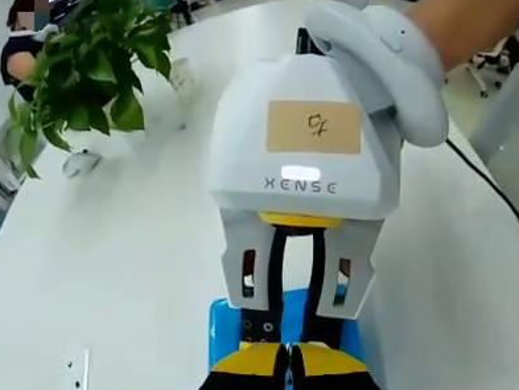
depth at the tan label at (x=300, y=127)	7.5 centimeters
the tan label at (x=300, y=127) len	2.6 centimeters
